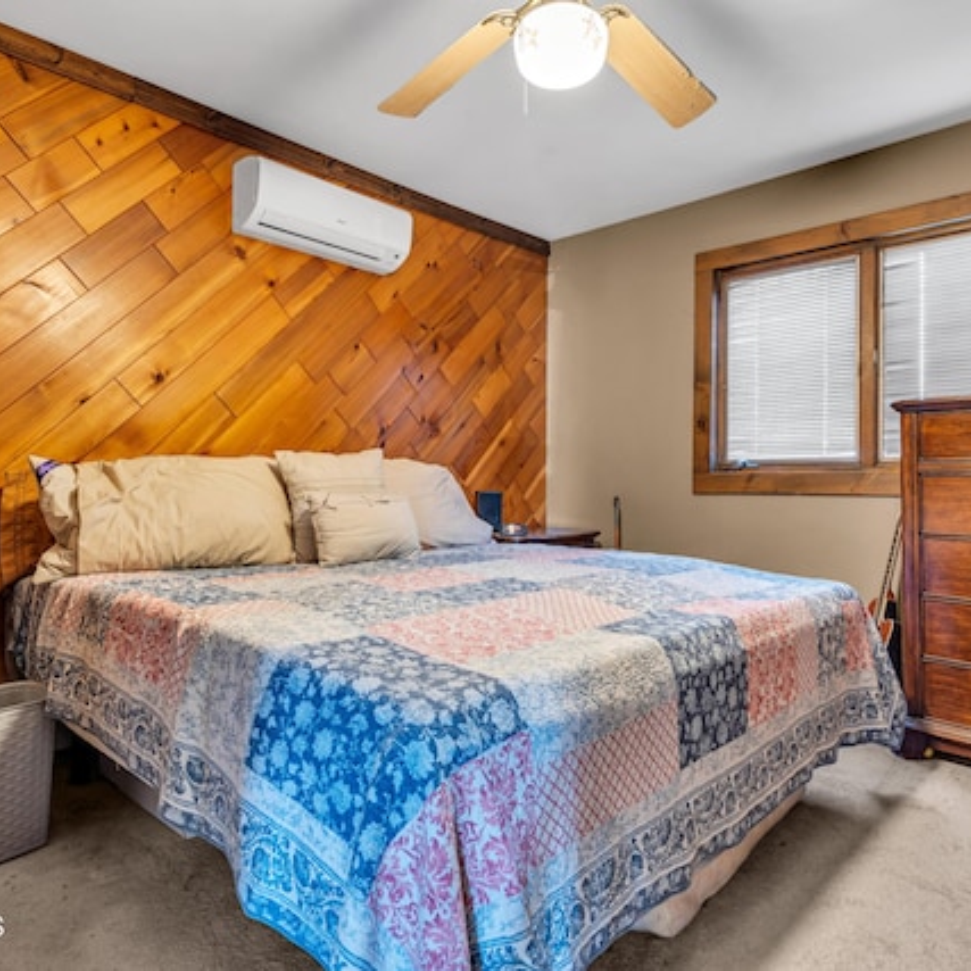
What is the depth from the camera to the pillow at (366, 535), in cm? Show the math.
Opposite edges: (313, 534), (416, 520)
True span across the line of sight ~ 35.7 cm
Apparent span = sqrt((416 - 313)**2 + (534 - 520)**2) = 104 px
Focal length ~ 730 px
Distance = focal length * true span / apparent span = 730 * 35.7 / 104 = 250.6 cm
